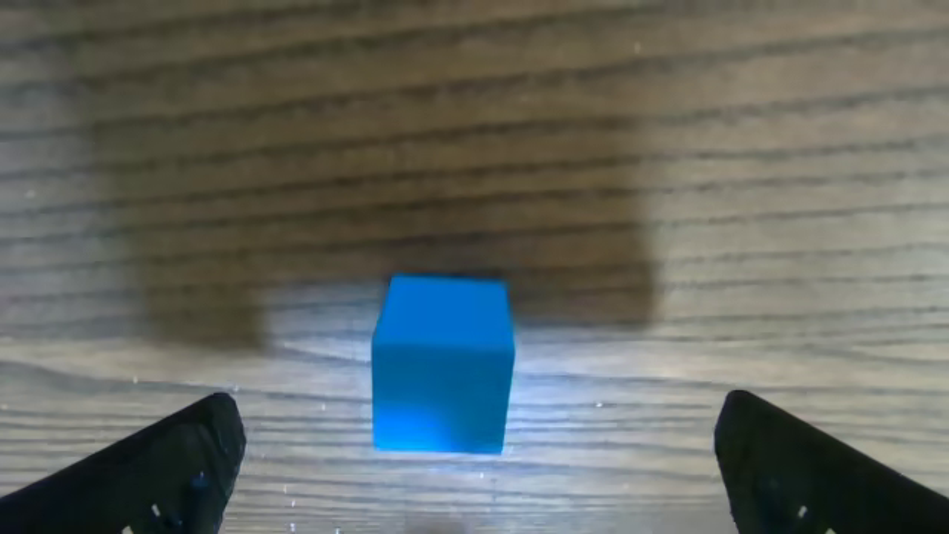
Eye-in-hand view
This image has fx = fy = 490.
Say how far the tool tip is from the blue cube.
0.018 m

